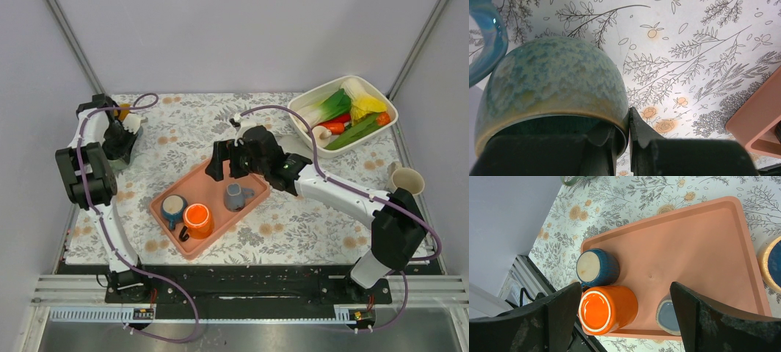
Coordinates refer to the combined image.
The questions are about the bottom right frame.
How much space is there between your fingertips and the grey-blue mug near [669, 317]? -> 9.5 centimeters
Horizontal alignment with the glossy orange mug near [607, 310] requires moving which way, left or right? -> left
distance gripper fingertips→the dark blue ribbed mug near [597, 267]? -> 16.9 centimeters
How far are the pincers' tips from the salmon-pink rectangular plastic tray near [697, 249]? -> 19.3 centimeters
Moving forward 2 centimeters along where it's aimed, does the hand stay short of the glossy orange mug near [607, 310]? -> yes
